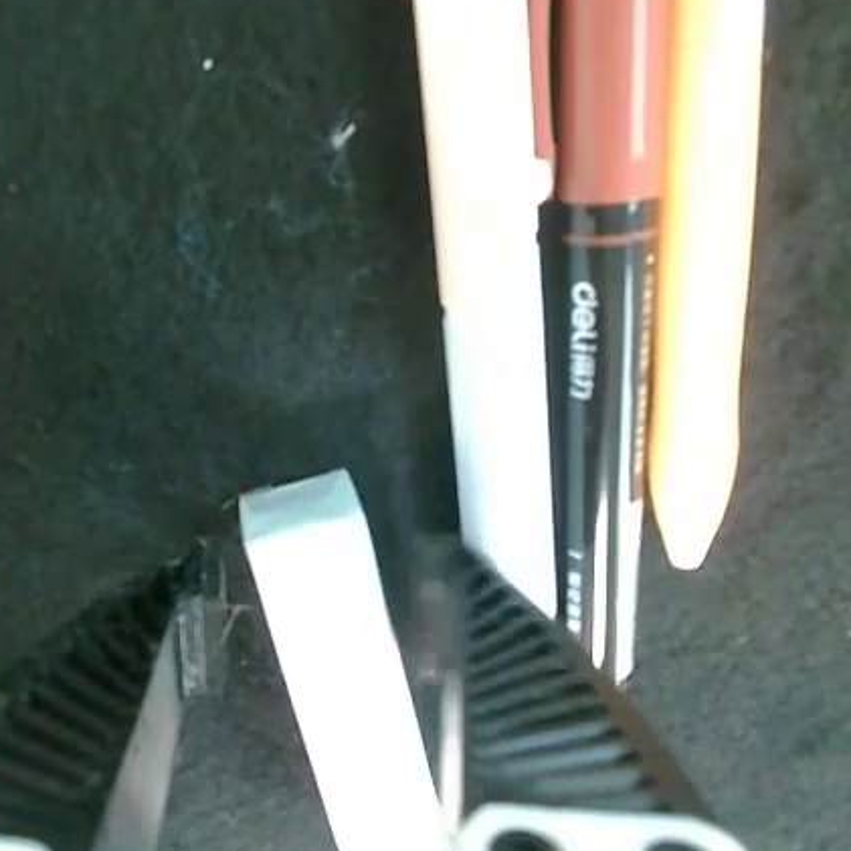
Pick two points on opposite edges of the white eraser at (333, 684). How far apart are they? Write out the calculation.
Physical span ≈ 1.8 cm
Edges: (290, 696), (403, 666)
Span in pixels = √((403 − 290)² + (696 − 666)²) = 117 px
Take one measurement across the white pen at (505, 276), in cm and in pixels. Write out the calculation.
Physical span ≈ 1.3 cm
Edges: (440, 282), (541, 273)
Span in pixels = √((541 − 440)² + (282 − 273)²) = 101 px
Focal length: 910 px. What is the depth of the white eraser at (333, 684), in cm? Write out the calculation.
Depth = focal length × physical span ÷ span in pixels = 910 × 1.8 ÷ 117 = 14.0 cm
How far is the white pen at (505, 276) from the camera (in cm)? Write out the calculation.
Depth = focal length × physical span ÷ span in pixels = 910 × 1.3 ÷ 101 = 11.7 cm
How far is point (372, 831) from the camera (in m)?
0.149
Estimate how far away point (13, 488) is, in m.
0.136
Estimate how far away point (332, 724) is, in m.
0.142
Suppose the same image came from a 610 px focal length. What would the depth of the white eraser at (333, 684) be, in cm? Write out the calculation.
Depth = focal length × physical span ÷ span in pixels = 610 × 1.8 ÷ 117 = 9.4 cm
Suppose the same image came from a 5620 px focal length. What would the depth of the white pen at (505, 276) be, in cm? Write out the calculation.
Depth = focal length × physical span ÷ span in pixels = 5620 × 1.3 ÷ 101 = 72.3 cm
